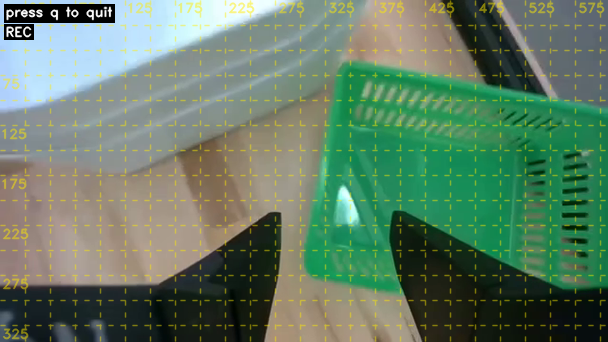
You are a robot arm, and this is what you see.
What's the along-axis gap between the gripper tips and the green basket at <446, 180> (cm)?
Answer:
10.5 cm
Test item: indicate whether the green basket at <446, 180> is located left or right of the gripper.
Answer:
right
